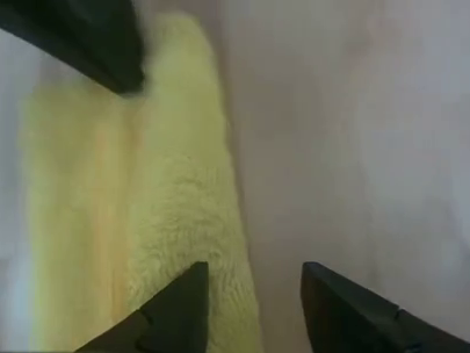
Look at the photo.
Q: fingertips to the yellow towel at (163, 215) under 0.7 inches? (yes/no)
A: No
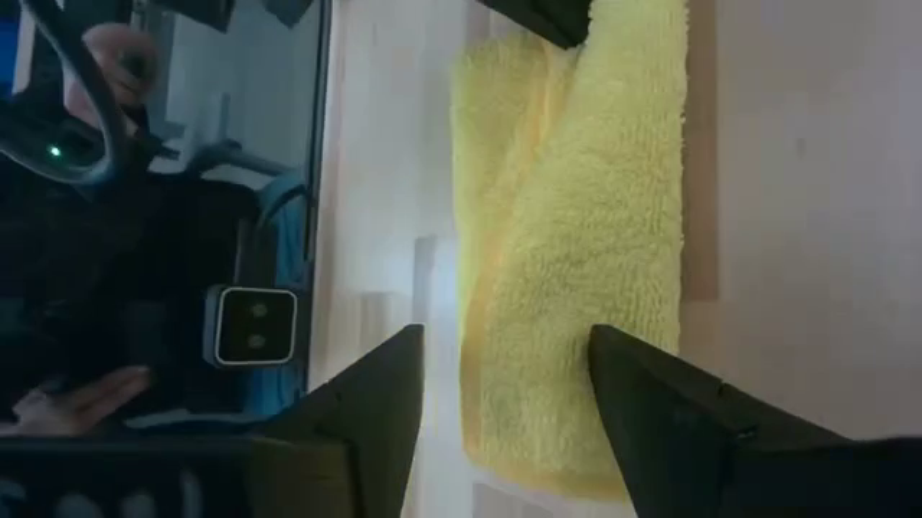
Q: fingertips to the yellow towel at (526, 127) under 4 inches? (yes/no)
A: Yes
